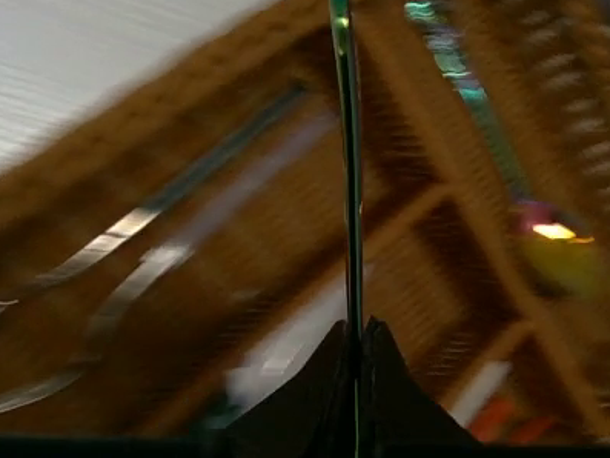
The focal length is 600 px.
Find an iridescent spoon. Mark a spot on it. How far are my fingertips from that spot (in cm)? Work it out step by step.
Where the fingertips would meet: at (360, 333), depth ≈ 14.9 cm
Iridescent spoon: at (558, 248), depth ≈ 37.0 cm
Ahead = object depth − fingertip depth = 37.0 − 14.9 = 22.1 cm
Right of the fingertips ≈ 11.2 cm
Down from the fingertips ≈ -2.7 cm
Straight-line distance = √(ahead² + right² + down²) = √(22.1² + 11.2² + (-2.7)²) = 24.9 cm
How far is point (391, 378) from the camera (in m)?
0.102
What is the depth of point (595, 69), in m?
0.336
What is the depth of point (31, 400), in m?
0.252
